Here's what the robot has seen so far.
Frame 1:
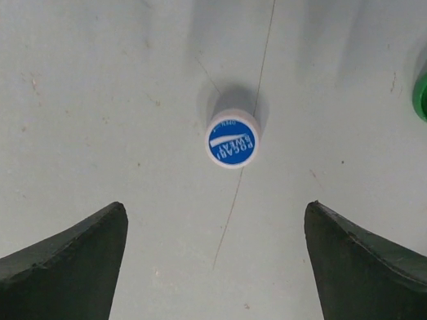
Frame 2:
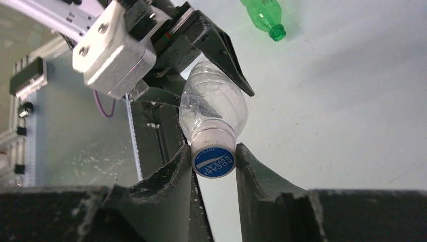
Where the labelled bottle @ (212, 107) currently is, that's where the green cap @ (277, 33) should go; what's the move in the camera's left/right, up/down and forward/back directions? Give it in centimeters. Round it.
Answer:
13 centimetres to the left, 16 centimetres down and 25 centimetres back
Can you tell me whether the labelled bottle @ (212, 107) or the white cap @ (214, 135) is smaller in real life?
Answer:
the white cap
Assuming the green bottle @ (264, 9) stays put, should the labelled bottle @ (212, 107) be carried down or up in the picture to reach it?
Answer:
up
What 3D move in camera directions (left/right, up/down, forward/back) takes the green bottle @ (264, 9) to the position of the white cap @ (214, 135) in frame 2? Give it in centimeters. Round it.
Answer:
10 centimetres to the left, 23 centimetres down and 29 centimetres back
